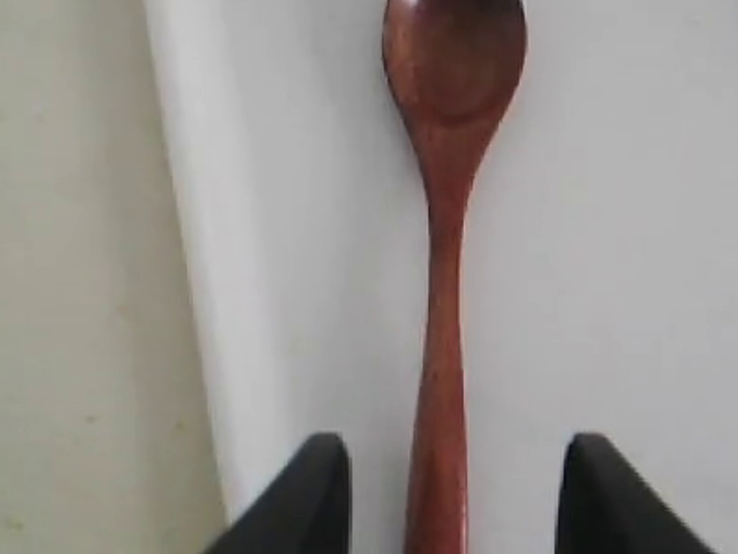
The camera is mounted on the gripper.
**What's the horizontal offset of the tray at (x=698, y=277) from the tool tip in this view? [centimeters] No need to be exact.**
right 7 cm

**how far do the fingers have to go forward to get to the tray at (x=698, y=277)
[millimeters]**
approximately 142 mm

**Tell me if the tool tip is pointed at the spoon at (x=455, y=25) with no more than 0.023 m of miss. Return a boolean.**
false

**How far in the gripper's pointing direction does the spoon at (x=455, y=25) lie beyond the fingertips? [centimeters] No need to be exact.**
approximately 16 cm

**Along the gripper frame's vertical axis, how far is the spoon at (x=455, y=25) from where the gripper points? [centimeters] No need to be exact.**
up 4 cm

